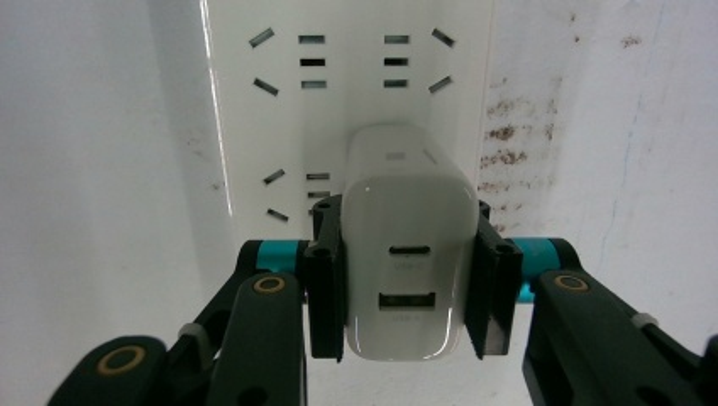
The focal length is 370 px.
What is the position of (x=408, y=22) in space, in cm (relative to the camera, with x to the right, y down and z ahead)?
(1.5, -5.3, 10.8)

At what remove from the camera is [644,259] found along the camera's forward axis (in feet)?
0.609

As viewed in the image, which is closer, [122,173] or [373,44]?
[373,44]

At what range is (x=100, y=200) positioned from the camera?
0.146 metres

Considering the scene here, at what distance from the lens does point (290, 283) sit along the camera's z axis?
7.1cm

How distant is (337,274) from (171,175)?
10.0 cm

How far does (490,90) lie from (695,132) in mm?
100

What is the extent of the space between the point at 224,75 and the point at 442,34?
0.217 ft

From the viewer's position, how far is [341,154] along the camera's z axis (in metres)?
0.120

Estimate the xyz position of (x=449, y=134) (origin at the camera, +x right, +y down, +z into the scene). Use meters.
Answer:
(0.030, -0.022, 0.122)

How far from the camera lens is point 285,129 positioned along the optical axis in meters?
0.116

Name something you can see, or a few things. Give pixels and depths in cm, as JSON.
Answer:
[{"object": "charger", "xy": [407, 254], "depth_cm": 8.1}, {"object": "power strip", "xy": [346, 110], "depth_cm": 11.5}]

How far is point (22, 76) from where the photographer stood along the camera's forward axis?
5.05 inches

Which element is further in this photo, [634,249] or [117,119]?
[634,249]

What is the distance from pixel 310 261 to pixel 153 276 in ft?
0.386

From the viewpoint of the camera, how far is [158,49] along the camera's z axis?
129 mm

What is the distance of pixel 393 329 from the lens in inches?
3.49

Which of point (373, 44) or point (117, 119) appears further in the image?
point (117, 119)
